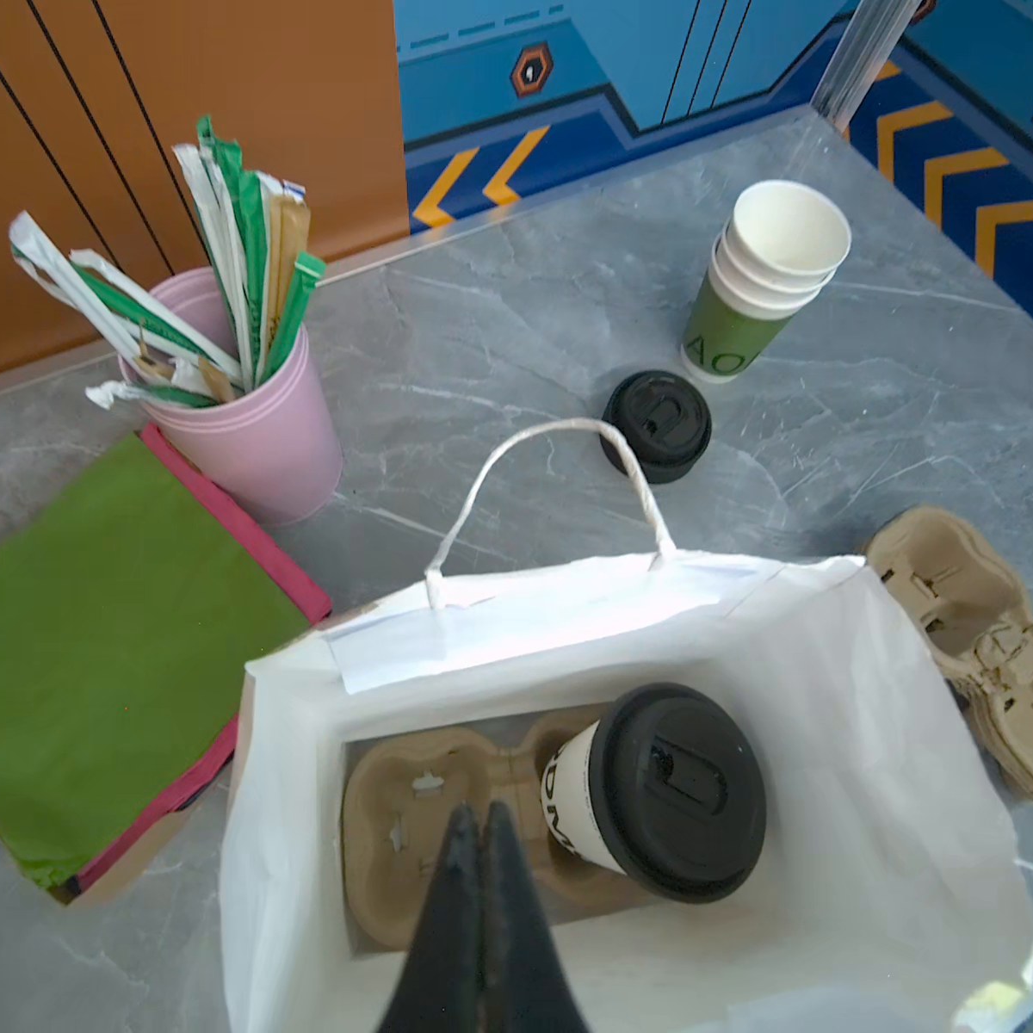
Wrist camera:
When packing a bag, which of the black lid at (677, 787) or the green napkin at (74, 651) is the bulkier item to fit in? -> the green napkin
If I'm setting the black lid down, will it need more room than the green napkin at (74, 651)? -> no
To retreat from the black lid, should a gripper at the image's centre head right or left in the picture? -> left
